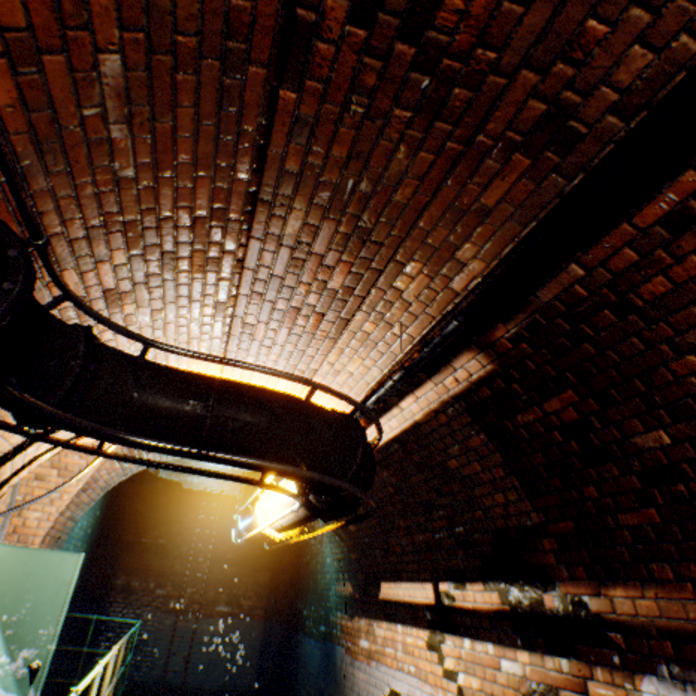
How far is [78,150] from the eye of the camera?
1.97 m

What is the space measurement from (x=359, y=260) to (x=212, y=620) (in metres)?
11.0

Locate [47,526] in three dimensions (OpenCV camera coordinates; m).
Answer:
(-3.51, 2.08, 5.40)

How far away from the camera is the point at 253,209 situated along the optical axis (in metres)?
2.64

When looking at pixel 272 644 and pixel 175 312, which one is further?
pixel 272 644

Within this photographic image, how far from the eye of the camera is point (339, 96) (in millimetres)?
1873

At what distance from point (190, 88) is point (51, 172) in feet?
2.36

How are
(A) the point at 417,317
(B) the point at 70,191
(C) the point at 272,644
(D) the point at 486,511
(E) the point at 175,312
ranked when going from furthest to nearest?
(C) the point at 272,644 → (D) the point at 486,511 → (E) the point at 175,312 → (A) the point at 417,317 → (B) the point at 70,191

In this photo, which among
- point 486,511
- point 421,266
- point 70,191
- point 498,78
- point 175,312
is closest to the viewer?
point 498,78

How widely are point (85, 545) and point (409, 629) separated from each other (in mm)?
7085

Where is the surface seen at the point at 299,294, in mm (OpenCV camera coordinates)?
(-331, -355, 3162)

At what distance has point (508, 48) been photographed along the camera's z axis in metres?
1.68

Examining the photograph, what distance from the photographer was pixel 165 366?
2531mm

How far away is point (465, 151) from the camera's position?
7.19 ft

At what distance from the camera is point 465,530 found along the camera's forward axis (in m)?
4.39

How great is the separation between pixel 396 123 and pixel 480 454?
271 cm

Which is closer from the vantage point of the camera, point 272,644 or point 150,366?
point 150,366

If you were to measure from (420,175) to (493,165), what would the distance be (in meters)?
0.34

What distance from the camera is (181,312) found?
3.54 m

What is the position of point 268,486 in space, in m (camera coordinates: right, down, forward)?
(-0.49, 0.83, 2.88)

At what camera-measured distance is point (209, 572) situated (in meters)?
11.3

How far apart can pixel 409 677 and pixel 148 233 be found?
5291 mm

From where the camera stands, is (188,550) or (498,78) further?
(188,550)
